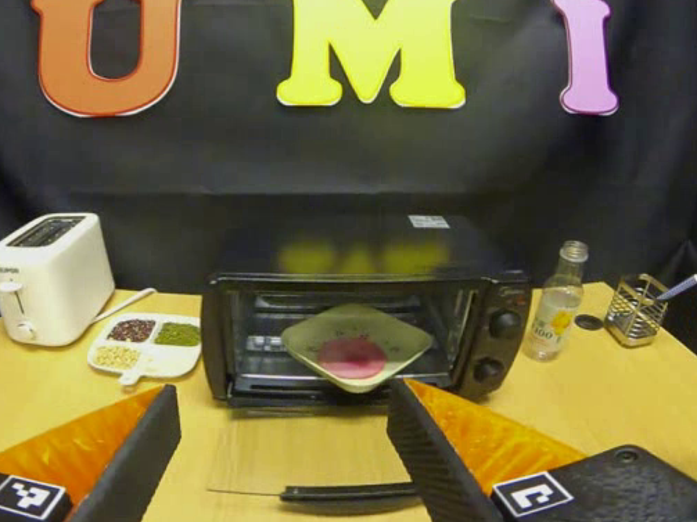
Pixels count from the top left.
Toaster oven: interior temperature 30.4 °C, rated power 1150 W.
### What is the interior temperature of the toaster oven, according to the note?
30.4 °C

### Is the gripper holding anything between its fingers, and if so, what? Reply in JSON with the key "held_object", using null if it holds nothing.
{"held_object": null}

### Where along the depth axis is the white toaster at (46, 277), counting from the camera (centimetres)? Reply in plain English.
The camera depth at the white toaster at (46, 277) is 47.9 centimetres.

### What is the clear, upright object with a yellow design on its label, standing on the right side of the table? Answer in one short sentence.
It is a bottle.

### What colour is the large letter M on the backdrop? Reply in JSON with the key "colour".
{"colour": "yellow"}

